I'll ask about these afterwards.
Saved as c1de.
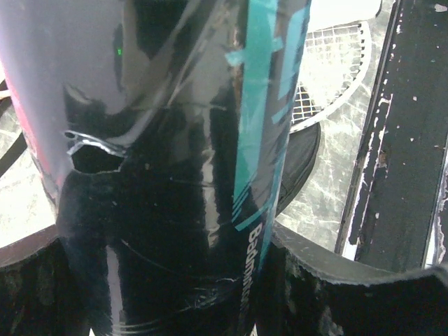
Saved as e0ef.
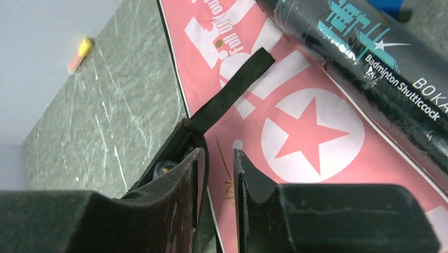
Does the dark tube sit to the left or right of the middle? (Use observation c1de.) Left
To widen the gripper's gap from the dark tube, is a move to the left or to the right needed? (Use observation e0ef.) Left
